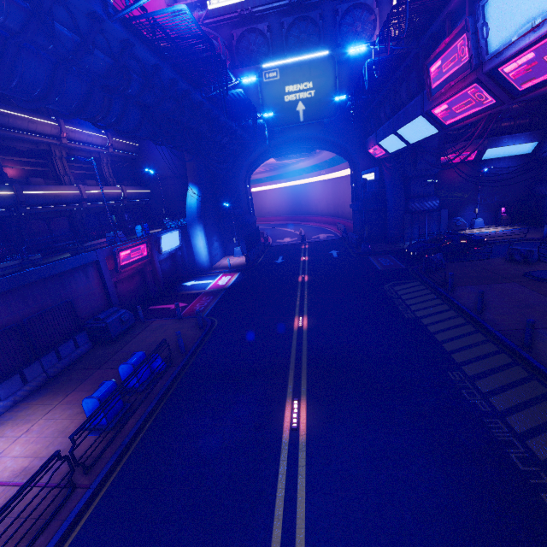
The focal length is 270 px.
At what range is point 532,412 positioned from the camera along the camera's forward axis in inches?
295

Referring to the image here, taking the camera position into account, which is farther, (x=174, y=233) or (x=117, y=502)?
(x=174, y=233)

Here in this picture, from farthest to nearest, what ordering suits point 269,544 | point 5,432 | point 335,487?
point 5,432 → point 335,487 → point 269,544

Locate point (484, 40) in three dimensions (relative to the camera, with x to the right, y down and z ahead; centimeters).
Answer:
(651, -720, 845)

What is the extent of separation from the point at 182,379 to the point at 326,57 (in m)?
30.0

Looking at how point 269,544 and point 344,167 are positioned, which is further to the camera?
point 344,167

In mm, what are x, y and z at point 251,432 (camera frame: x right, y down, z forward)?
(-642, 4699, 8062)

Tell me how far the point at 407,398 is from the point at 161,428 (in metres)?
7.77

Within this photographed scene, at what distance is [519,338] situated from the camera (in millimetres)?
10320

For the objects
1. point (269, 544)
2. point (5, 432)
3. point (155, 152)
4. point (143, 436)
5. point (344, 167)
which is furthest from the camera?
point (344, 167)

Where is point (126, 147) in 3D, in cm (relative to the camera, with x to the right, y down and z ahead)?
(-1471, -1257, 2728)

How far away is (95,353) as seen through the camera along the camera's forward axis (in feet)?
44.8

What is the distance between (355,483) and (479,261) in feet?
62.2

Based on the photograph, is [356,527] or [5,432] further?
[5,432]

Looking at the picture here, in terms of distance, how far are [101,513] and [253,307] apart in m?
11.6

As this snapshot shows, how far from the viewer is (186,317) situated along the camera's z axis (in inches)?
650

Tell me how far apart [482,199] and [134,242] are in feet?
112

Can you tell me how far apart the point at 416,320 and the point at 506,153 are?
26.3 metres

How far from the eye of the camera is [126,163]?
2902 centimetres

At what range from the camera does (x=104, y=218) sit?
2519cm

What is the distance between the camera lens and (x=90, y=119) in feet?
36.7

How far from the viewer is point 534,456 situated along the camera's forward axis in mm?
6367

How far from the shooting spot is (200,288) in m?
22.4
